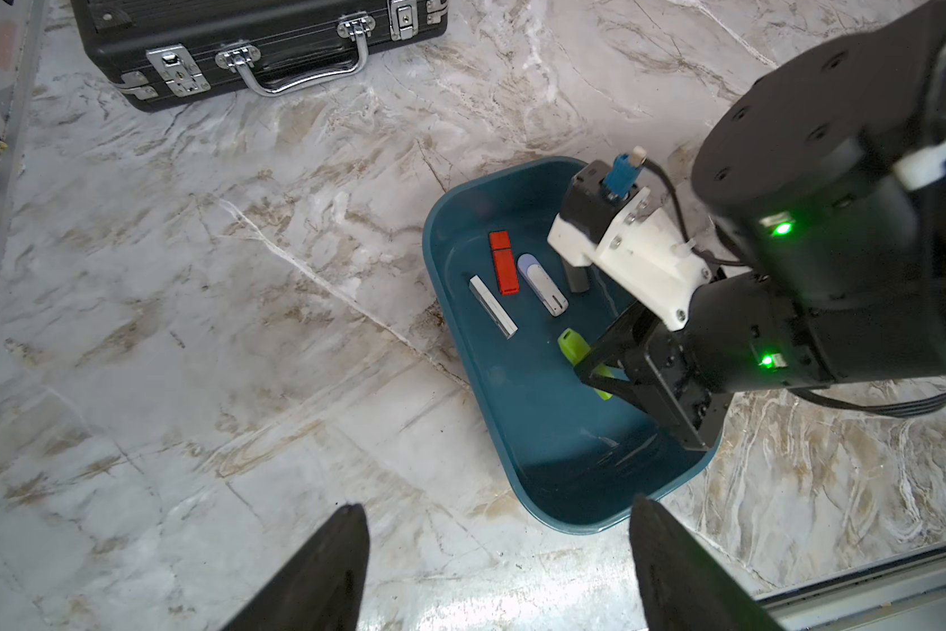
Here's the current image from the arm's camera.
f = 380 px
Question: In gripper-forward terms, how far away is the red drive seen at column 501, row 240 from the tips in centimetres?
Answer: 25.5 cm from the fingertips.

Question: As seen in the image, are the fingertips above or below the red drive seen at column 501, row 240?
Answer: The fingertips appear below the red drive seen at column 501, row 240 in the image.

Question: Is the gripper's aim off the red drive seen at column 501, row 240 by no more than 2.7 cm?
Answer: Yes.

